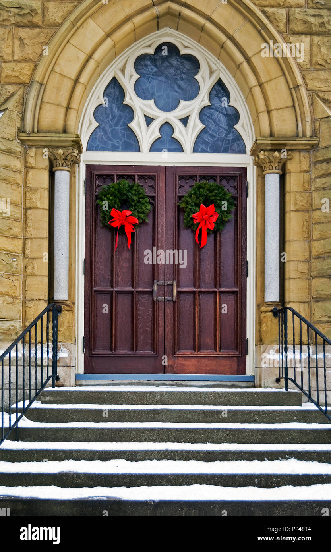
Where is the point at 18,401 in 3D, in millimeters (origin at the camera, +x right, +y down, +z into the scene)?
(-1523, 1303, 5562)

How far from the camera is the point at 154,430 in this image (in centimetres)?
473

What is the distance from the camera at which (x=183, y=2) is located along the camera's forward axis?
6.11 m

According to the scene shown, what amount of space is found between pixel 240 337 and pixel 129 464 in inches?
94.2

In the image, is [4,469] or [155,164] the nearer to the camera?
[4,469]

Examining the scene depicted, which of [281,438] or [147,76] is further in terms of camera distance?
[147,76]

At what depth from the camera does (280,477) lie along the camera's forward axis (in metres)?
4.27

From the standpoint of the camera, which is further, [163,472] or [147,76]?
[147,76]

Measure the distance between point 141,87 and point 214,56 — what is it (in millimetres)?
947

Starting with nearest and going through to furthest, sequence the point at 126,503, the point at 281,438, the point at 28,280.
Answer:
the point at 126,503 → the point at 281,438 → the point at 28,280

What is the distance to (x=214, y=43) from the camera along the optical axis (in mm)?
6258

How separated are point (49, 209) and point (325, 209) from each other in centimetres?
309

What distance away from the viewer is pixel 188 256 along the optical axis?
6375 mm

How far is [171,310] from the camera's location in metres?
6.31

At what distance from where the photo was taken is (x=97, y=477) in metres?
4.22

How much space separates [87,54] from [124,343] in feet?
10.9

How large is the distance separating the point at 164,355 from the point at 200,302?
75 centimetres

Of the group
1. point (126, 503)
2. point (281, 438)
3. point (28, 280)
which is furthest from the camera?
point (28, 280)

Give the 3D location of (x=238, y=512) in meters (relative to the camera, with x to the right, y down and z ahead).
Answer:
(0.54, 1.76, 3.99)

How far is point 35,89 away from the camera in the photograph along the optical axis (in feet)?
19.5

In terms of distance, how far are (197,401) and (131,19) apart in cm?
430

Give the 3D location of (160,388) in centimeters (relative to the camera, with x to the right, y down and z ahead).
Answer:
(-5, 118, 564)

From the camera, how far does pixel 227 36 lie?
614 centimetres
